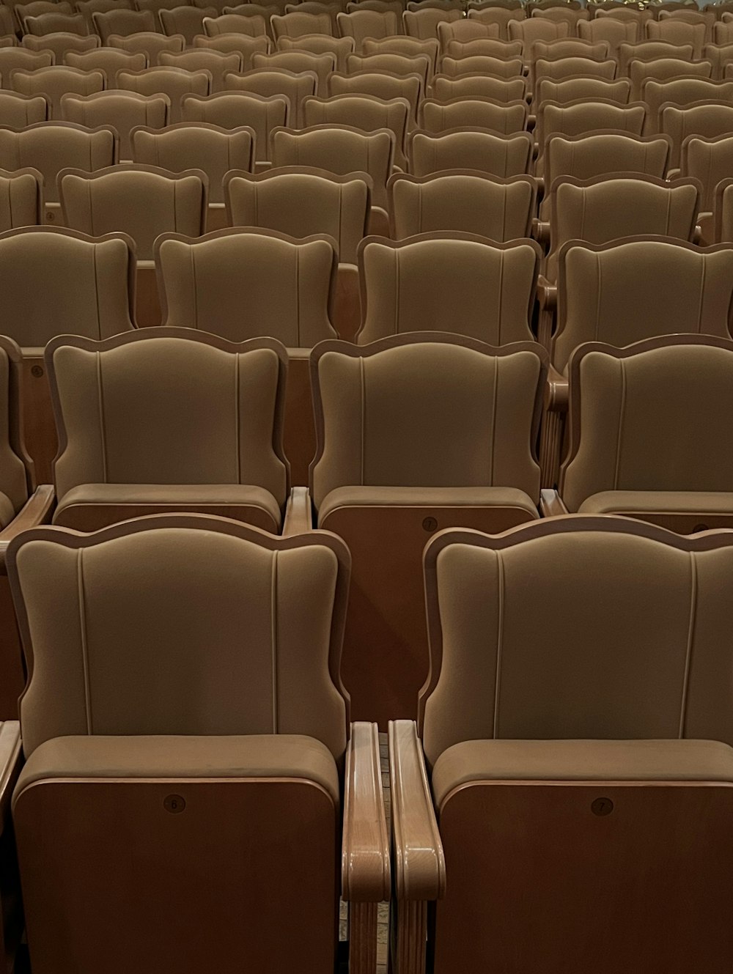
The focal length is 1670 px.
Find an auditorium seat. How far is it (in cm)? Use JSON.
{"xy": [416, 481], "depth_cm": 347.3}
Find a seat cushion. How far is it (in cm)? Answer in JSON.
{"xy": [182, 758], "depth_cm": 250.7}
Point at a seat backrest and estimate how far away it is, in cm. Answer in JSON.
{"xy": [183, 616], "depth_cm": 264.8}
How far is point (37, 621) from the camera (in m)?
2.651
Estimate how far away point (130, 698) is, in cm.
266.8
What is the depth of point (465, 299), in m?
4.215
